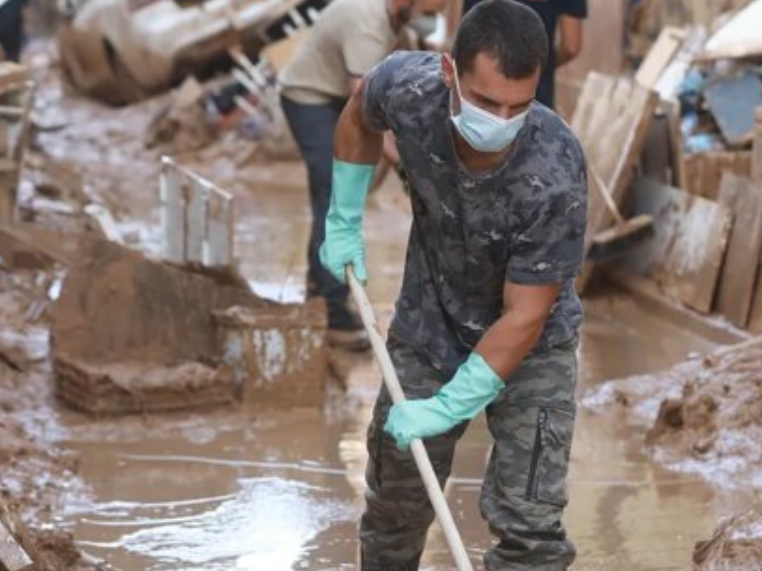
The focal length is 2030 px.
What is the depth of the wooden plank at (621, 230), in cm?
1107.8
